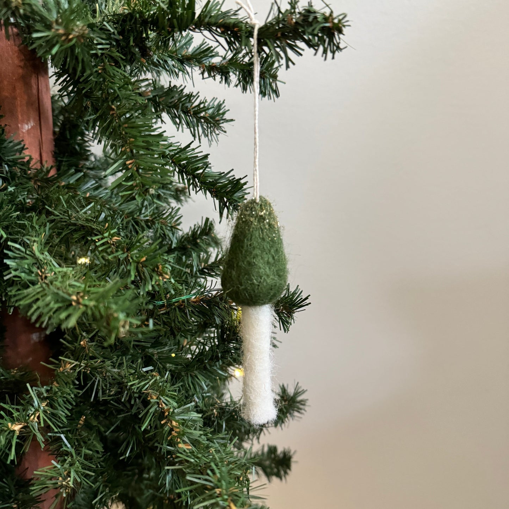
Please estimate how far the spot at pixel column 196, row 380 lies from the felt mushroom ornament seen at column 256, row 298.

7.8 cm

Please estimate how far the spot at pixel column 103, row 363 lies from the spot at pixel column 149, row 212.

8.7 cm

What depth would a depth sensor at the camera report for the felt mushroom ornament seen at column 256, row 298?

30.8 cm

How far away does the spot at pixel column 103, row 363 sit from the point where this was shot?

31.4 cm

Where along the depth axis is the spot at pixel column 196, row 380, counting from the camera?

36.1 cm

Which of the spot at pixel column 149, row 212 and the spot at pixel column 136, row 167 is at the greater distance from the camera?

the spot at pixel column 149, row 212

